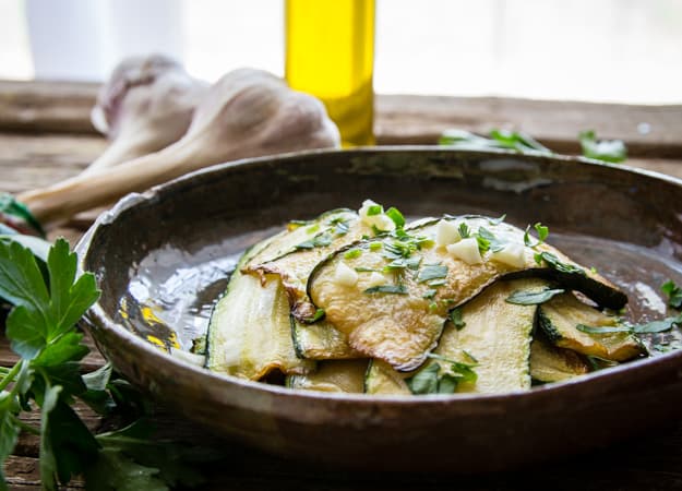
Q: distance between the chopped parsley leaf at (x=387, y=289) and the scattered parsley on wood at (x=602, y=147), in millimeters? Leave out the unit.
276
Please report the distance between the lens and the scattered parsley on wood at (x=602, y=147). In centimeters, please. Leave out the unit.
68.8
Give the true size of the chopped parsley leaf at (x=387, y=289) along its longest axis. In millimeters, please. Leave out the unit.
14
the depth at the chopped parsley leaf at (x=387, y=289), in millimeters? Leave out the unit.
449
